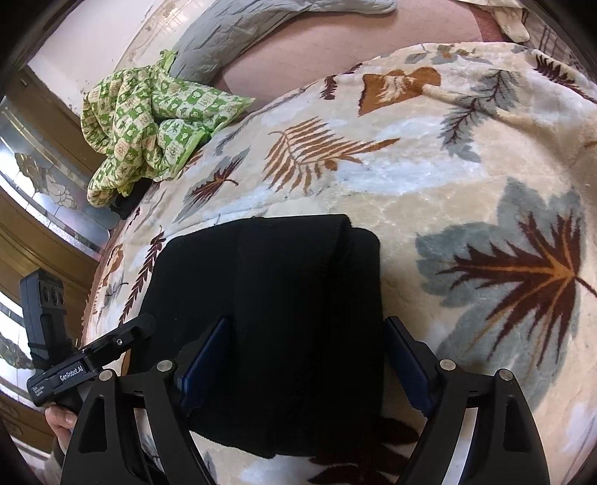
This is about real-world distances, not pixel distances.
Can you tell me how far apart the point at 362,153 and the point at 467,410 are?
0.678 feet

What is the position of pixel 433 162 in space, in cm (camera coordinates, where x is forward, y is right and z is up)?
(14.9, 10.2, 7.5)

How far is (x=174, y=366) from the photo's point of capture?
0.225ft

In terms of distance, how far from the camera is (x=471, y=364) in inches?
3.17

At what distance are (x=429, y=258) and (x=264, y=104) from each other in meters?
0.53

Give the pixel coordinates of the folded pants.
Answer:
(276, 317)

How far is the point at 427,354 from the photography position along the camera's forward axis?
0.07 meters

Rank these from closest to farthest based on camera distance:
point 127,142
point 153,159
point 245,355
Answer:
point 245,355 < point 127,142 < point 153,159

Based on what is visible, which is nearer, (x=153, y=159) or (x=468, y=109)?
(x=468, y=109)

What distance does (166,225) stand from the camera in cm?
35.2

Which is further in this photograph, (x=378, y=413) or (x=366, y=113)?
(x=366, y=113)

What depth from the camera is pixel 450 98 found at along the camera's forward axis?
0.543 feet

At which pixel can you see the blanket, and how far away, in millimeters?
[428,186], 142 millimeters

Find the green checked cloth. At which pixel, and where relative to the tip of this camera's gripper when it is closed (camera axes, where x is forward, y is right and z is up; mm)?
(149,126), offset (273, -382, 359)

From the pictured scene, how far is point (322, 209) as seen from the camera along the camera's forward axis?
0.586 feet

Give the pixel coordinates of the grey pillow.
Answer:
(261, 29)

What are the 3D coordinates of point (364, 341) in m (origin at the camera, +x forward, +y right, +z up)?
(0.105, 0.030, -0.041)

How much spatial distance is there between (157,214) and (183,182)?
3.31 inches

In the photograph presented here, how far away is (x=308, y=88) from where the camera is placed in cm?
35.8

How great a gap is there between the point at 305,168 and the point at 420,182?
0.386ft

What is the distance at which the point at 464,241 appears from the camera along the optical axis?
0.11 m
